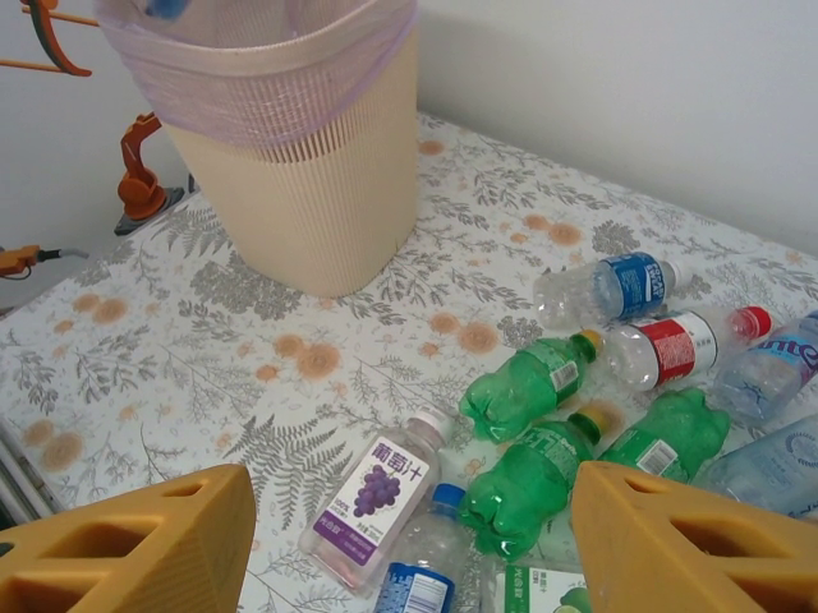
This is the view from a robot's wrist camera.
1. Left or right: which direction should I push the lime-labelled bottle located at x=543, y=373 to close its gap with the photo's centre line?
Left.
2. Would sliding the lime-labelled bottle located at x=543, y=373 rightward in the image start closing the horizontal gap to the grape-label bottle located at x=350, y=537?
No.
